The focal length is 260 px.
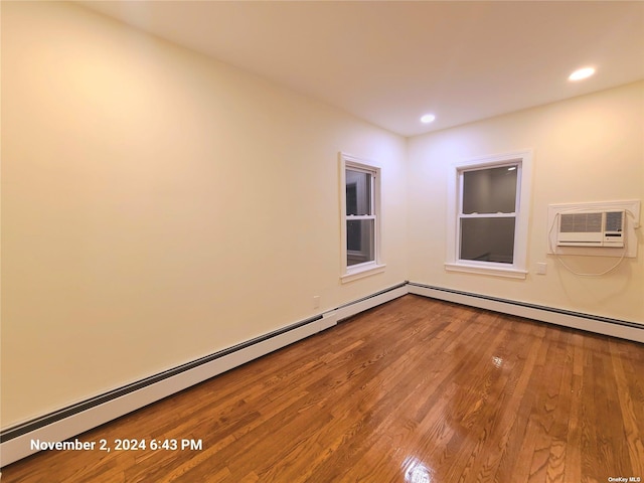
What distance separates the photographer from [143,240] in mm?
1765

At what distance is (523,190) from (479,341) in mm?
1906

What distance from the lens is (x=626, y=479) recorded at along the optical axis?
1.24 m

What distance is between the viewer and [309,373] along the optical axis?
2141 mm

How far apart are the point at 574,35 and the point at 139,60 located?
3.00 m

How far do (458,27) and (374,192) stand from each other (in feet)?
7.09

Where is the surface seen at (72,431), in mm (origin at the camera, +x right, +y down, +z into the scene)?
(-1472, 1121, 1524)

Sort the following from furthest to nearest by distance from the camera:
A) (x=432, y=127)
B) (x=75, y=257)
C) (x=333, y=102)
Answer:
(x=432, y=127) → (x=333, y=102) → (x=75, y=257)

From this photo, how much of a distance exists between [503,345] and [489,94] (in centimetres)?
256

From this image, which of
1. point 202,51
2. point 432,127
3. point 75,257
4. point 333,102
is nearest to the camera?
point 75,257

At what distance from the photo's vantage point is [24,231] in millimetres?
1395

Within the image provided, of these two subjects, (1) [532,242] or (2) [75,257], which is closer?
(2) [75,257]

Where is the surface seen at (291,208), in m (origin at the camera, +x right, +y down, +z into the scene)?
(-0.31, -0.33, 2.61)

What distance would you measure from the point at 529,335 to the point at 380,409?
2.09 metres

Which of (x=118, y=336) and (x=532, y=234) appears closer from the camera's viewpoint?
(x=118, y=336)

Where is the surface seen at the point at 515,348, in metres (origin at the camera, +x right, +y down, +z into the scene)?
(1.87, 1.03, 2.49)

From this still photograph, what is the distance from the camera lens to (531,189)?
307 cm

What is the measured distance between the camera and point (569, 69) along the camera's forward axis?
2234 millimetres

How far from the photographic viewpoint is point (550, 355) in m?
2.35

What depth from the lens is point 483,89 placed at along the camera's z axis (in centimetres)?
257

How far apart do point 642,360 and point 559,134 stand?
91.2 inches

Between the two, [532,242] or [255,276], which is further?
[532,242]

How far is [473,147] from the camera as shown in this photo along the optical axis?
3477mm
